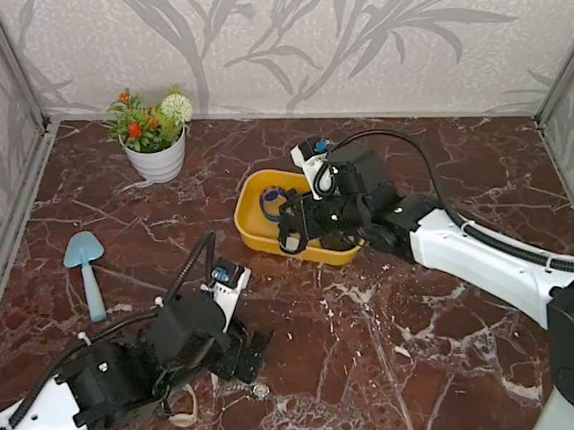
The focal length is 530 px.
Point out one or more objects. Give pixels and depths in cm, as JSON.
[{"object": "artificial green flower plant", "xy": [143, 127], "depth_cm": 100.5}, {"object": "white ribbed flower pot", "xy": [163, 164], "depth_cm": 106.4}]
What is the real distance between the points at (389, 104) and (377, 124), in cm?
6.9
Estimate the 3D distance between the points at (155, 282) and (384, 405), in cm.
44.4
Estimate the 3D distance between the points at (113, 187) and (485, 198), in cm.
77.4
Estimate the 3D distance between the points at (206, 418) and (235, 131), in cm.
61.0
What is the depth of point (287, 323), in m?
0.923
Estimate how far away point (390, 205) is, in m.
0.700
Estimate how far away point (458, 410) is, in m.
0.830
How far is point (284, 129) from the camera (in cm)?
121.5
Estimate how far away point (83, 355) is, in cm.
54.5
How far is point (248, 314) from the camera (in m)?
0.938
